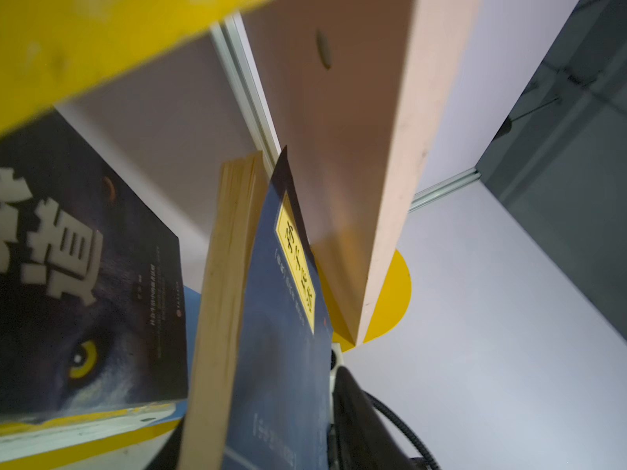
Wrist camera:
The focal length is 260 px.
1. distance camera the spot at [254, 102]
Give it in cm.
About 33.5 centimeters
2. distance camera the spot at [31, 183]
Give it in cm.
About 11.7 centimeters
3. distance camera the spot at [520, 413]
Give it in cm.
About 62.7 centimeters
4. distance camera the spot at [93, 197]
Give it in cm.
About 15.8 centimeters
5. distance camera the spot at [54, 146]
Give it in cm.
About 13.5 centimeters
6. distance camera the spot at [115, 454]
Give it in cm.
About 36.8 centimeters
